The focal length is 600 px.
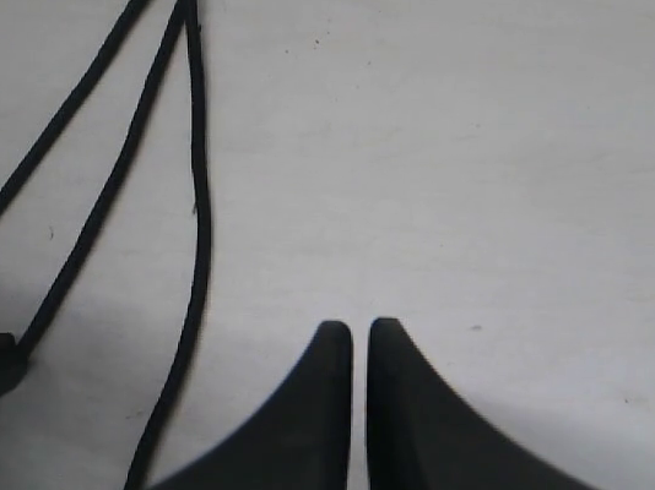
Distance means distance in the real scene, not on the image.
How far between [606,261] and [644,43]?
0.331ft

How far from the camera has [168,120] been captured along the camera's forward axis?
1.003 feet

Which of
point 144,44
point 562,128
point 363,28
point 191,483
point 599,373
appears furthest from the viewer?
point 144,44

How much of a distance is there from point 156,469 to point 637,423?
0.192 m

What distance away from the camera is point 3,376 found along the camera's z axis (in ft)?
0.891

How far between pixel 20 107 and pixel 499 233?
25.8 centimetres

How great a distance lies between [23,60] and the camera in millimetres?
337

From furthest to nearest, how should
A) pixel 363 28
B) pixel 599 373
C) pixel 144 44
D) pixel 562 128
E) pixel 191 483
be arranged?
1. pixel 144 44
2. pixel 363 28
3. pixel 562 128
4. pixel 599 373
5. pixel 191 483

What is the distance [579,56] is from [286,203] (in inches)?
5.80

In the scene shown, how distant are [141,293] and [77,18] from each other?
0.542 ft

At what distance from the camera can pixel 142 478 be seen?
0.857 feet

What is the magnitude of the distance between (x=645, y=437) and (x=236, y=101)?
0.751 ft

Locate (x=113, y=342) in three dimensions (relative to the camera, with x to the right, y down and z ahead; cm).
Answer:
(-9.7, 4.4, 28.1)

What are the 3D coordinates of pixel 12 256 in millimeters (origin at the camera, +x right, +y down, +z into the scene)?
(-155, 6, 305)

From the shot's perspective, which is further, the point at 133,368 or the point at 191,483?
the point at 133,368

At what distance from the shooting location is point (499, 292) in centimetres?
24.8

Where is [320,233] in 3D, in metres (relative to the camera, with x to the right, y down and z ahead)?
(-0.003, -0.005, 0.272)

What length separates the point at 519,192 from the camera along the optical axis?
257mm

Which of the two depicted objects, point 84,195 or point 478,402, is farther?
point 84,195

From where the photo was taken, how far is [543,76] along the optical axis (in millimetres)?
268

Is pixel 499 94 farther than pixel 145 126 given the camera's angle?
No

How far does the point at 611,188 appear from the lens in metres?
0.249

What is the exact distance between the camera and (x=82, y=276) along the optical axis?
293 millimetres
